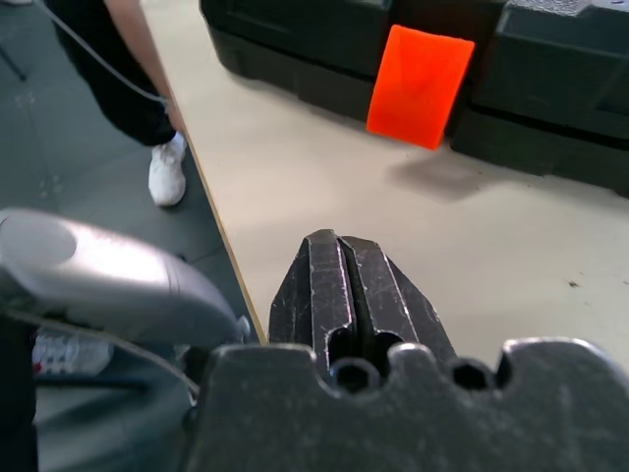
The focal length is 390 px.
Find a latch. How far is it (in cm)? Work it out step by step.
Pixel: (420, 84)
Edge pixels: (403, 141), (433, 35)
Apparent span = sqrt((433 - 403)**2 + (141 - 35)**2) = 110 px
True span ~ 3.9 cm
Depth = focal length * true span / apparent span = 390 * 3.9 / 110 = 13.8 cm
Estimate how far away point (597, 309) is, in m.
0.14
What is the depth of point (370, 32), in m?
0.15
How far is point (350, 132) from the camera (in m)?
0.20
